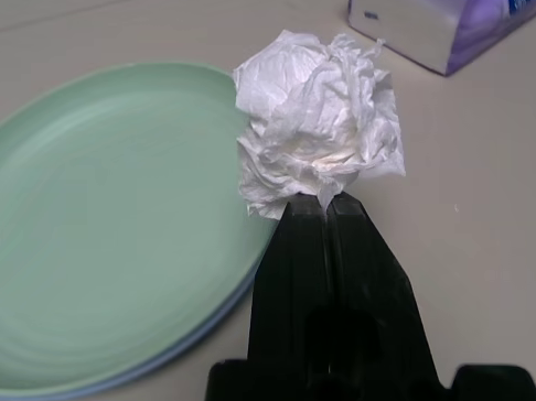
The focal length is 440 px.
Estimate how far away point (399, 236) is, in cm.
21.4
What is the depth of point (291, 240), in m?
0.10
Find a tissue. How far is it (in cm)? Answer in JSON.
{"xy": [318, 101], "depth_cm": 11.8}
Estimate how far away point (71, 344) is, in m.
0.18
